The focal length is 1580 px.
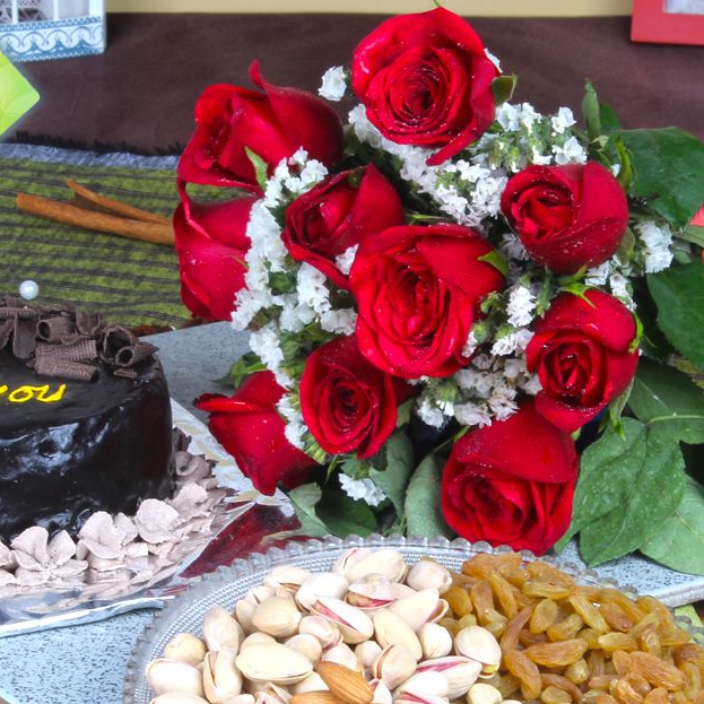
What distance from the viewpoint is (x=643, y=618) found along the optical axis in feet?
2.37

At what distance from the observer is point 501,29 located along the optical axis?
1.73 metres

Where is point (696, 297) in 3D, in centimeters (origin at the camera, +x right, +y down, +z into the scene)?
(19, -3, 90)

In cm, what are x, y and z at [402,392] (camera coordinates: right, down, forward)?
(3, 2, 87)

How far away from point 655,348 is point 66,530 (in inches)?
14.1

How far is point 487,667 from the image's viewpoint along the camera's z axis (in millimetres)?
675

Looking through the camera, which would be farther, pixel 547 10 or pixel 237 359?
pixel 547 10

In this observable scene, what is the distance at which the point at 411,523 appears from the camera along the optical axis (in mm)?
886

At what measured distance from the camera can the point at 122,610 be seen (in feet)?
2.71

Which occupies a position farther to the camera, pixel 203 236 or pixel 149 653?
pixel 203 236

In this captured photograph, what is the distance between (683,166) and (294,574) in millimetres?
333

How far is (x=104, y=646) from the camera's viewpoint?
0.80 m

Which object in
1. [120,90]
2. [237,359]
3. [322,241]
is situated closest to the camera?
[322,241]

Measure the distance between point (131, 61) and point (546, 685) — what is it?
1.23 meters

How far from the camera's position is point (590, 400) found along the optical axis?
0.80 meters

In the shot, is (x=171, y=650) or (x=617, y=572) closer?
(x=171, y=650)

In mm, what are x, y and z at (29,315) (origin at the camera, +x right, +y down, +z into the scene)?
(-201, -23, 981)

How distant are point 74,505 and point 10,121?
0.24 m

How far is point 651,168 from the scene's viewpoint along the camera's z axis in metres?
0.87

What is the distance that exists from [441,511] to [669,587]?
0.13 meters

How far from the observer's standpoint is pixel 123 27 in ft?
6.05

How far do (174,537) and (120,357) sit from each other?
12cm

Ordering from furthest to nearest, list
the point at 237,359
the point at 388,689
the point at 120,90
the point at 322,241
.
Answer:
1. the point at 120,90
2. the point at 237,359
3. the point at 322,241
4. the point at 388,689
